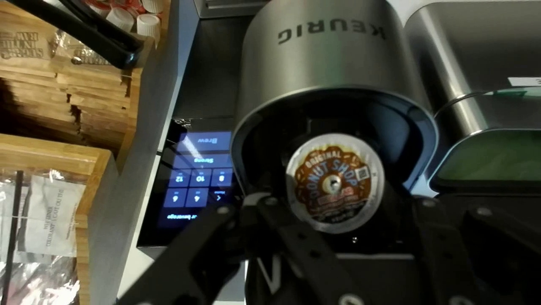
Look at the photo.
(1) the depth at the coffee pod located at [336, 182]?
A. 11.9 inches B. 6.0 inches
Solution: B
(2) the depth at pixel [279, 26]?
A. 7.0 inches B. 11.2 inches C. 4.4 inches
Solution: A
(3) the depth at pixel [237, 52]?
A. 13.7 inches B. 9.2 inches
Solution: A
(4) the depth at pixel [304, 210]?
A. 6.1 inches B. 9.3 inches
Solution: A
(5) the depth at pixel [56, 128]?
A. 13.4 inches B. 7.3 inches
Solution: A
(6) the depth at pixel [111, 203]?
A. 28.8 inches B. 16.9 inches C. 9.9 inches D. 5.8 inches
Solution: C
